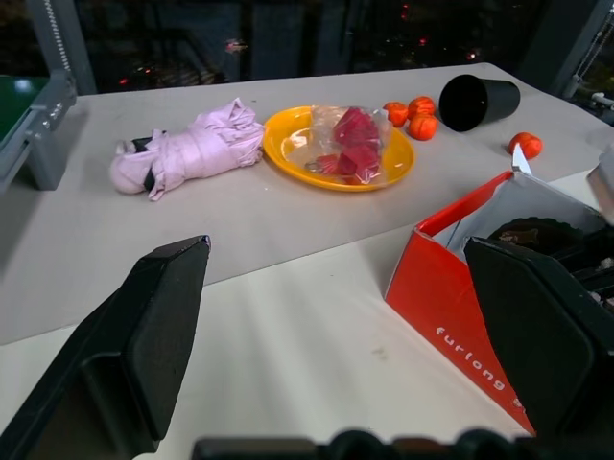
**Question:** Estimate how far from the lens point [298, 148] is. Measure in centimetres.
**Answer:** Somewhere near 47.5 centimetres.

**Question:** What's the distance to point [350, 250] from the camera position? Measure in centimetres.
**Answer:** Its depth is about 36.0 centimetres.

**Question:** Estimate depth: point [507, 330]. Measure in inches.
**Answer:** Around 3.2 inches.

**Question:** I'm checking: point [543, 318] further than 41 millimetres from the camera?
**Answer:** Yes.

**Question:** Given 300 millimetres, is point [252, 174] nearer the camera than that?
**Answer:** No.

